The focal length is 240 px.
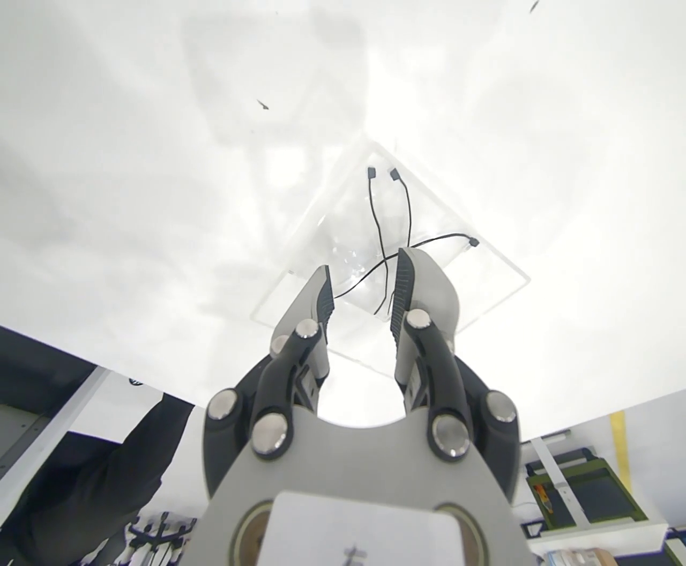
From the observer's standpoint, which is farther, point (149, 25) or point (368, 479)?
point (149, 25)

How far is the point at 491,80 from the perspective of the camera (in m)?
0.10

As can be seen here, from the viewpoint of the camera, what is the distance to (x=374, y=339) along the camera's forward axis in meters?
0.19

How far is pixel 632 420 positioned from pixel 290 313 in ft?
10.02

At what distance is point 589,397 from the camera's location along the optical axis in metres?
0.26

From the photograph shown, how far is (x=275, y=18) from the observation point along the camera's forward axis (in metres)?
0.09

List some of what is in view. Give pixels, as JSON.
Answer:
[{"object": "clear tray", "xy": [482, 290]}]

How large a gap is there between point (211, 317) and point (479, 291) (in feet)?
0.62

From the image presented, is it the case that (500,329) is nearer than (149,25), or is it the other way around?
(149,25)

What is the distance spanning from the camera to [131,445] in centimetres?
66.5

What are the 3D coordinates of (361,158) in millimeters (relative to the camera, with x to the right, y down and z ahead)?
(-1, -52, 116)

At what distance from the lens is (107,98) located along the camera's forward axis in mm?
98

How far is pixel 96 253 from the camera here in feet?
0.45

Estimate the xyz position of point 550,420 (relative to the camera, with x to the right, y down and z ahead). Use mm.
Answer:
(223, 186, 285)

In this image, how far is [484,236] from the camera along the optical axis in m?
0.14

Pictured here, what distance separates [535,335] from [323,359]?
19.3 cm

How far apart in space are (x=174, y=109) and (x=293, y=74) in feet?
0.17

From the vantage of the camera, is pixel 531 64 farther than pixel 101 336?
No
